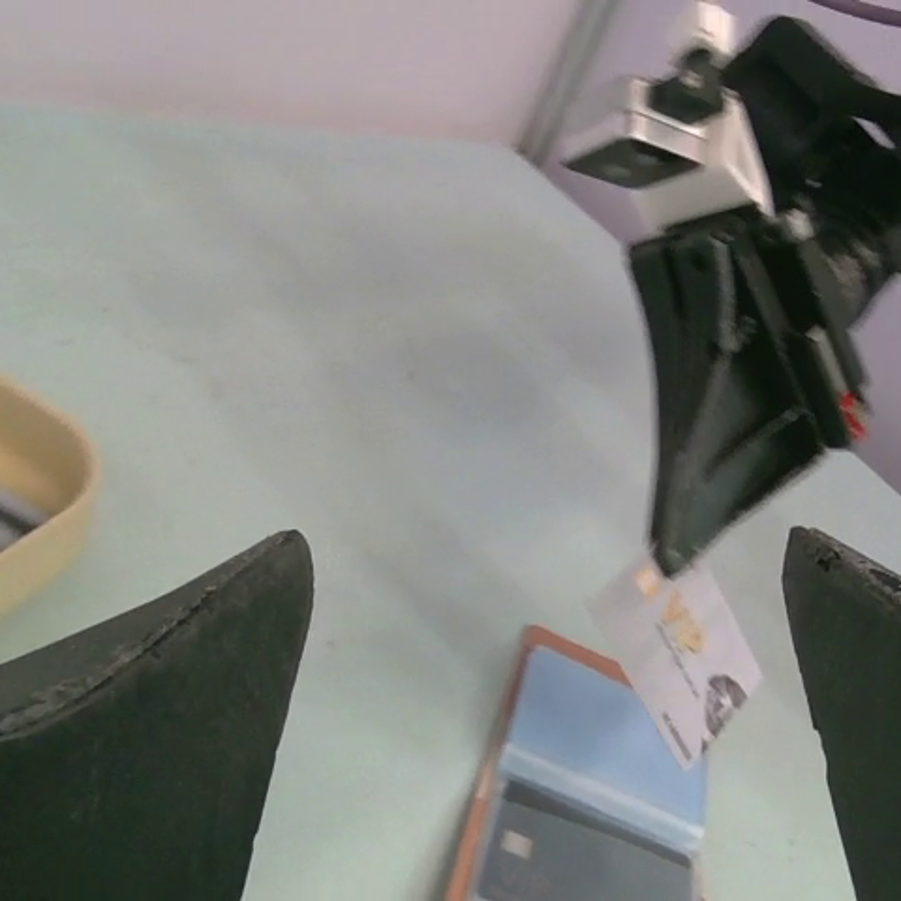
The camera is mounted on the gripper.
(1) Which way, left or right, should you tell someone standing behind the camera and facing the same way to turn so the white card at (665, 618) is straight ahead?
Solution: Right.
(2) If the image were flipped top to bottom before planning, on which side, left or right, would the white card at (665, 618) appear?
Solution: Right.
